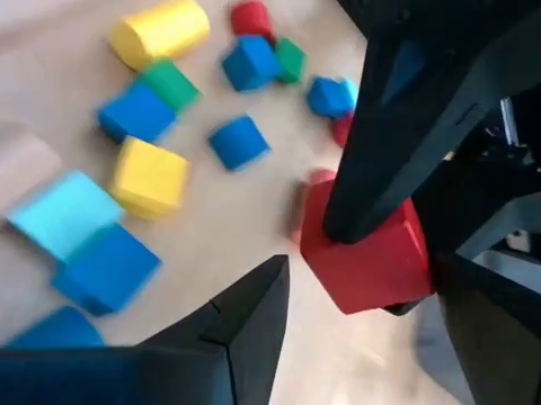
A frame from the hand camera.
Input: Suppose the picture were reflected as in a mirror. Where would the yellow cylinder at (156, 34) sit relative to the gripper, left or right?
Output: Right
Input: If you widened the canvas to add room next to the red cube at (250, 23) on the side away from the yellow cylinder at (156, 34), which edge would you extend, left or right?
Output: Right
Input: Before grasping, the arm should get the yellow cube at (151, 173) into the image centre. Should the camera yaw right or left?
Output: Left
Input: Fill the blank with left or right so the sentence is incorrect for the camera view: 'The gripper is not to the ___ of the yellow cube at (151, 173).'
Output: Right
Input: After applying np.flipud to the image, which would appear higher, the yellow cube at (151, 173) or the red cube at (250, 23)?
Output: The yellow cube
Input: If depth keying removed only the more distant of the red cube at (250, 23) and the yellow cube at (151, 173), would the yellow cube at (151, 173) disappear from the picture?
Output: No
